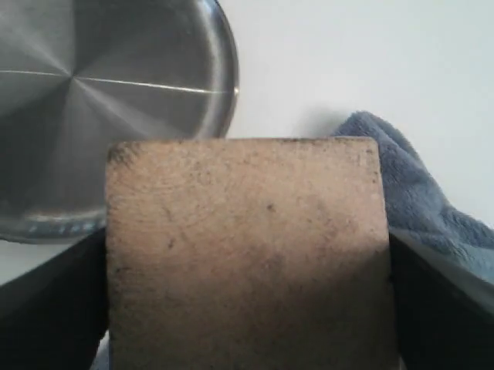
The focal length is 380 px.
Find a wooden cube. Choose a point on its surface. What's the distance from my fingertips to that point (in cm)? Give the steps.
Where the fingertips would meet: at (251, 276), depth ≈ 12.0 cm
Wooden cube: at (247, 254), depth ≈ 10.5 cm
Ahead = object depth - fingertip depth = 10.5 - 12.0 = -1.5 cm
Right of the fingertips ≈ -0.1 cm
Down from the fingertips ≈ -1.0 cm
Straight-line distance = sqrt(ahead^2 + right^2 + down^2) = sqrt((-1.5)^2 + (-0.1)^2 + (-1.0)^2) = 1.8 cm
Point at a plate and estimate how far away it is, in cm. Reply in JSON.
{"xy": [100, 116], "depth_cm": 29.0}
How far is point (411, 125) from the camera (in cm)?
31.2
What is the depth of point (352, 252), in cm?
10.7
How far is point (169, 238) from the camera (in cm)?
10.3
